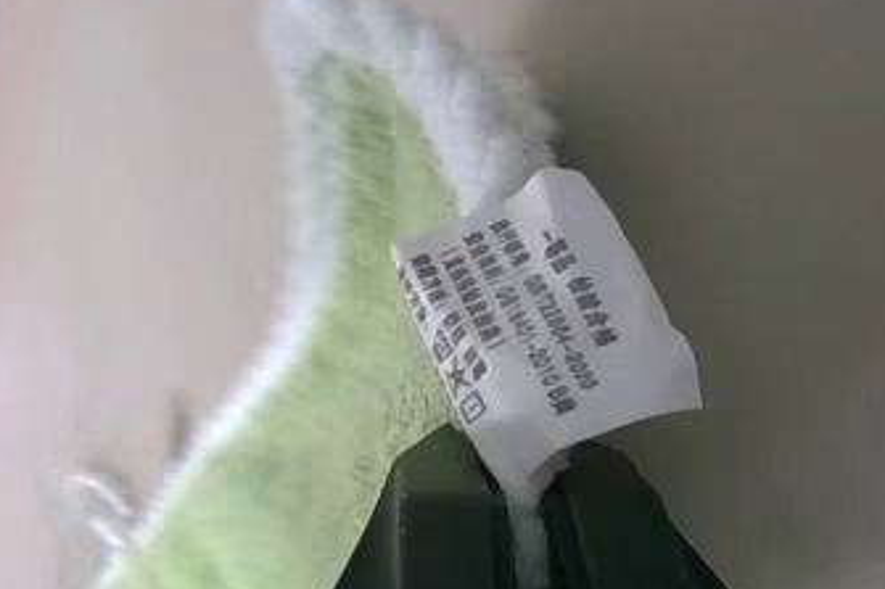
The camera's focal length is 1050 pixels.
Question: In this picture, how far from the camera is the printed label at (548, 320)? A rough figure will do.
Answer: 8 cm

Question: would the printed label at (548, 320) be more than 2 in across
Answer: no

